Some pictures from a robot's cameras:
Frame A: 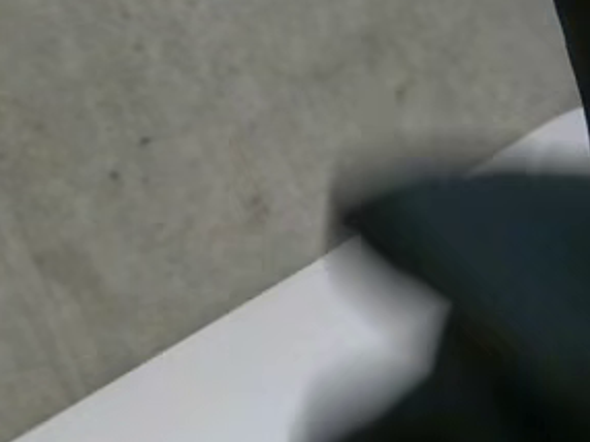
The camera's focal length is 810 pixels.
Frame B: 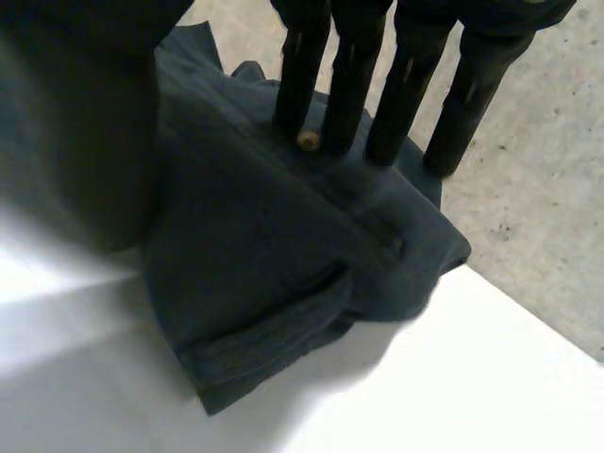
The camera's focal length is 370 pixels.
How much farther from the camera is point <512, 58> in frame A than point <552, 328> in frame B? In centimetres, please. 39.2
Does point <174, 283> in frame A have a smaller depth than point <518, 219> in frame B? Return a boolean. false
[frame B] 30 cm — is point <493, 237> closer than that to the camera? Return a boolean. false
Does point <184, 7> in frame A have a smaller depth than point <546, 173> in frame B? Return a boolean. false
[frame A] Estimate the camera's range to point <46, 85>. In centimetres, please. 62.6
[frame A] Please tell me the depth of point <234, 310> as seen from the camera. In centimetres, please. 71.8
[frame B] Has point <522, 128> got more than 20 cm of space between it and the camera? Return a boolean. true
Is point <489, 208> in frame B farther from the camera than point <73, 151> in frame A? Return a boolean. false
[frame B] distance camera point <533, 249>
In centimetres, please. 52.2
